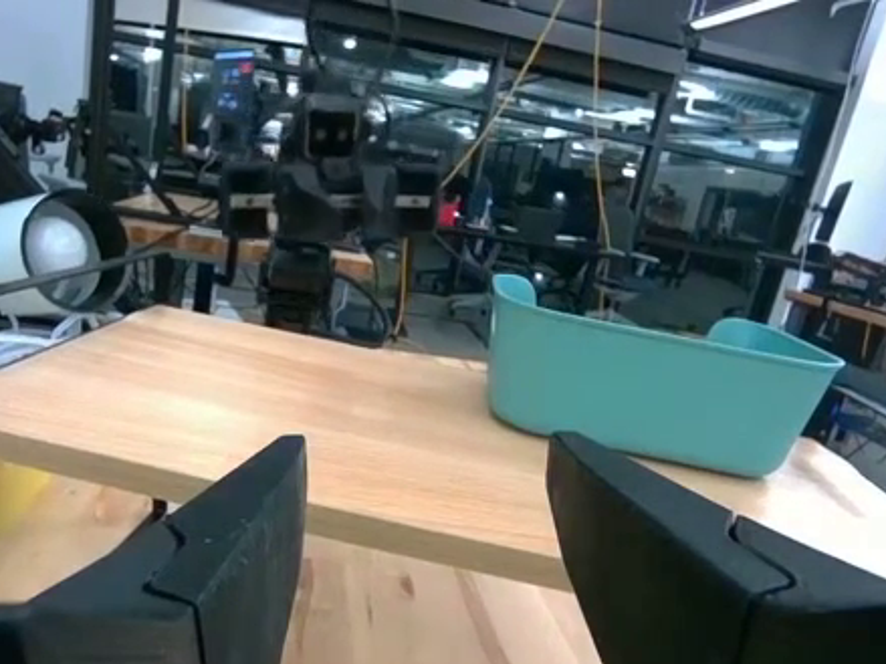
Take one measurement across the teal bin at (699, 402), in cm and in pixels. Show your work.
Actual size ≈ 14.4 cm
Edge pixels: (490, 347), (813, 411)
Size in pixels = √((813 - 490)² + (411 - 347)²) = 329 px
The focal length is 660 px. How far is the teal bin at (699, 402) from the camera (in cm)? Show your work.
Depth = focal length × actual size / size in pixels = 660 × 14.4 / 329 = 28.9 cm
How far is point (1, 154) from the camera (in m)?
0.644
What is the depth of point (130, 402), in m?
0.270
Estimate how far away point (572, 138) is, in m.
4.325
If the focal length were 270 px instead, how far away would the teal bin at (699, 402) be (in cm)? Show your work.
Depth = focal length × actual size / size in pixels = 270 × 14.4 / 329 = 11.8 cm
